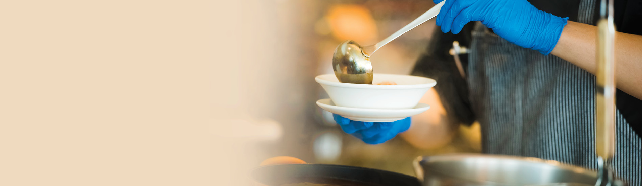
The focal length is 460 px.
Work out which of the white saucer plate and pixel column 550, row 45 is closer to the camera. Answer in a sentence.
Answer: The white saucer plate is closer.
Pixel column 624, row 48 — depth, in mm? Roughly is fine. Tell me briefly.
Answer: Estimated at 555 mm.
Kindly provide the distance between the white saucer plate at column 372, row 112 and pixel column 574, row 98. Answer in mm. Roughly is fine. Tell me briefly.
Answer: Looks like 367 mm.
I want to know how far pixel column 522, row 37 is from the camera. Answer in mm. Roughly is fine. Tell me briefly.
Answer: 626 mm.
